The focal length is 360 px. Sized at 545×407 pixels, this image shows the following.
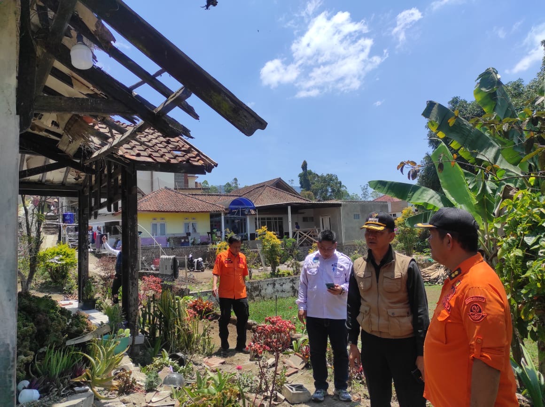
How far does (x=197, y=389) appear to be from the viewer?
3496 mm

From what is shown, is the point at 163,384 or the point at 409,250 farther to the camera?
the point at 409,250

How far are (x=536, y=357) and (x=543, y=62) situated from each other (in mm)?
13202

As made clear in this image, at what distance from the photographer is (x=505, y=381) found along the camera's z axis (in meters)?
1.68

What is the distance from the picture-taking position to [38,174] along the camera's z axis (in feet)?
21.8

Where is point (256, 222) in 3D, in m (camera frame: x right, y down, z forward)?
(-1.27, 1.53, 28.27)

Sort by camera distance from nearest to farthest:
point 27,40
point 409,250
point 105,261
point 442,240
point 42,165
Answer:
1. point 442,240
2. point 27,40
3. point 42,165
4. point 105,261
5. point 409,250

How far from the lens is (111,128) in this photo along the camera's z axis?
3805mm

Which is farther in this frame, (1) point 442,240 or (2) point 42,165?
(2) point 42,165

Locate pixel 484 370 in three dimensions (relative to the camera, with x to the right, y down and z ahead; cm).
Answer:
(94, 74, 160)

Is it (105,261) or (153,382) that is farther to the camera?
(105,261)

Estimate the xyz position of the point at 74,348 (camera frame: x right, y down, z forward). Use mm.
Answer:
(-1963, 1445, 3588)

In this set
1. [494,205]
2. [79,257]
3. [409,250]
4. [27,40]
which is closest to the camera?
[27,40]

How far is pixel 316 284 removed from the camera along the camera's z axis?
4.19m

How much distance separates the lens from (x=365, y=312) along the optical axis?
3.03 m

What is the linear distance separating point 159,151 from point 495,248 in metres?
4.61

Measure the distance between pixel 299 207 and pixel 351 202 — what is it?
4016mm

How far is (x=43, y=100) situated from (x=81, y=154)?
301 centimetres

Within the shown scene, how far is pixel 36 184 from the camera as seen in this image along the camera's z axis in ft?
23.4

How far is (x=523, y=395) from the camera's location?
3.50 meters

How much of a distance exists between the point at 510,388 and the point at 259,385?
9.10 feet

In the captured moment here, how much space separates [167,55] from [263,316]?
6906 mm

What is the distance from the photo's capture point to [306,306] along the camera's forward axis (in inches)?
167
